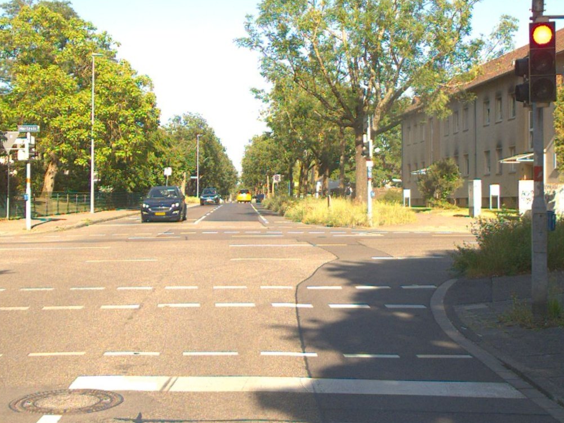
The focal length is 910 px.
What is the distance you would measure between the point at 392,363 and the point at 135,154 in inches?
2006

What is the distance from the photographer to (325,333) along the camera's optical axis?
9.39 metres

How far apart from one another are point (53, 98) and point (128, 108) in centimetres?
540

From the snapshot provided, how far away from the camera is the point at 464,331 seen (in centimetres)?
964

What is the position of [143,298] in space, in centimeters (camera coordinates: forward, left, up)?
(1208, 185, -110)

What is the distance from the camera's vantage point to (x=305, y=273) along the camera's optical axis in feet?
50.0

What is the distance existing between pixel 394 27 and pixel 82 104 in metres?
23.9

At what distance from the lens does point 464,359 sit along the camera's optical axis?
8023 mm

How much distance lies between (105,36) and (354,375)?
5119 cm

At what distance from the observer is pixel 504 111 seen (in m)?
50.3

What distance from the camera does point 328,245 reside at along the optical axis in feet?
73.0

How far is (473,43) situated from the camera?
40.7 meters

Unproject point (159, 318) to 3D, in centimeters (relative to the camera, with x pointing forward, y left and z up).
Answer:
(1016, 137, -114)

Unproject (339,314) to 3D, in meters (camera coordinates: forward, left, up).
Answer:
(10.70, -0.67, -1.15)

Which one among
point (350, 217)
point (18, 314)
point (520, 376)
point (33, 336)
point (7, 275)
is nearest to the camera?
point (520, 376)

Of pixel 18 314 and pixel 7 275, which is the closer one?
pixel 18 314

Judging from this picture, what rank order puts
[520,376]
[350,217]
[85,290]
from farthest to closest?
[350,217] → [85,290] → [520,376]

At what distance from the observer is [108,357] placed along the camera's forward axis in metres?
8.08

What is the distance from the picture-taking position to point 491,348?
8701 mm

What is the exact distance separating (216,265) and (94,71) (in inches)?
1453

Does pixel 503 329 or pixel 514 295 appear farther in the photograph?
pixel 514 295

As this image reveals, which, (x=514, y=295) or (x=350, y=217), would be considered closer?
(x=514, y=295)

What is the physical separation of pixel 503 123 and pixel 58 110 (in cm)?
2476
